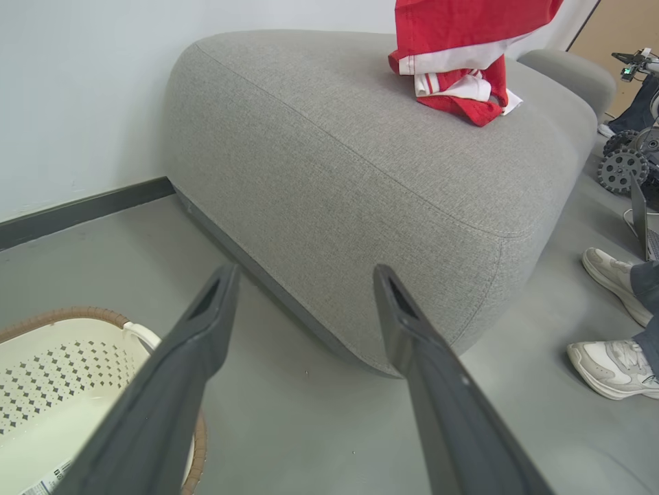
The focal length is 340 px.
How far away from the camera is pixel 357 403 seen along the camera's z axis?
527 millimetres

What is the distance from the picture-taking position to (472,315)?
14.06 inches

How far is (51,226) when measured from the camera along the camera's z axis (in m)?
0.525

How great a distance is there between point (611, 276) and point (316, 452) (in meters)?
0.978

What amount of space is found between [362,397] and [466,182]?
0.369m

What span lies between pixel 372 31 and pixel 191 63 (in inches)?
23.43

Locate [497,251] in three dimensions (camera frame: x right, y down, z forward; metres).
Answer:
(0.165, 0.004, 0.339)

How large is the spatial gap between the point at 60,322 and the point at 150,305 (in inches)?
7.78

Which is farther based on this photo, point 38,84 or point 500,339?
point 500,339

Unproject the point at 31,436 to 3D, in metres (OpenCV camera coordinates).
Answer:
(-0.341, 0.217, 0.334)

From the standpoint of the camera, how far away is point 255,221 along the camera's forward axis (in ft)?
1.492

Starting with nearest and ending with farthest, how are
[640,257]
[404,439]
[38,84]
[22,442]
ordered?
[22,442], [38,84], [404,439], [640,257]

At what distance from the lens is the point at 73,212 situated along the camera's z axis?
54.6 centimetres

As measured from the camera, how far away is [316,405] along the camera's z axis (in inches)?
19.67

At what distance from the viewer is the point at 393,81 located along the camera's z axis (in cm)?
46.2

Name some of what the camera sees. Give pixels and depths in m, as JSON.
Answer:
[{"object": "seat", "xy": [343, 171], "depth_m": 0.365}]

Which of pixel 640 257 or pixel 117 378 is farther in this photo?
pixel 640 257

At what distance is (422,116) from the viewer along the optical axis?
0.417 meters
